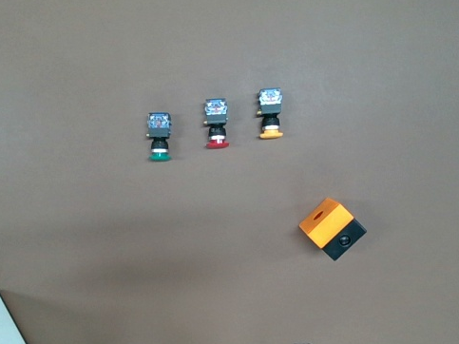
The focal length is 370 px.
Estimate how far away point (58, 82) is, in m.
0.63
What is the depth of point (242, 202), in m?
0.66
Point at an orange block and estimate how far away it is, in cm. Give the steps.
Location: (331, 217)
Opposite edges: (310, 238), (342, 206)
Size in the image = √((342 - 310)² + (238 - 206)²) = 45 px
Real size ≈ 7.1 cm
Depth = focal length · real size / size in the image = 370 · 7.1 / 45 = 58.4 cm
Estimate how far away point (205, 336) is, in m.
0.71
